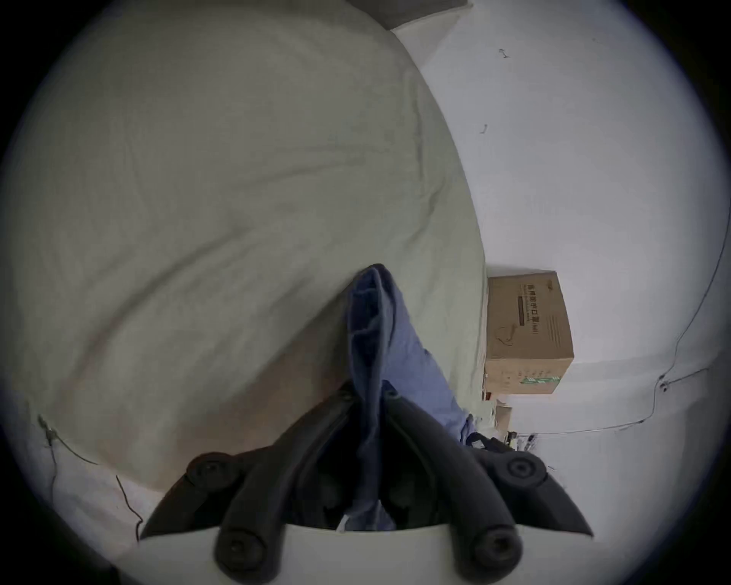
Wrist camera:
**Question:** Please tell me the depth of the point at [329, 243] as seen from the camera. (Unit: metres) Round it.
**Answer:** Somewhere near 0.14 metres.

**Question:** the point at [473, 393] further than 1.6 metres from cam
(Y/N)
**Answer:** N

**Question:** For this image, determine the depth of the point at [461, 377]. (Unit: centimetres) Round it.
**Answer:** That's 46 centimetres.

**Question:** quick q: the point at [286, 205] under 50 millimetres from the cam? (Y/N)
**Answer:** N

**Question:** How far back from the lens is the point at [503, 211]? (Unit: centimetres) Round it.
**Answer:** 94 centimetres, roughly.

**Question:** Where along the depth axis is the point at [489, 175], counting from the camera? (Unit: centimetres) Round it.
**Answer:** Maybe 84 centimetres.

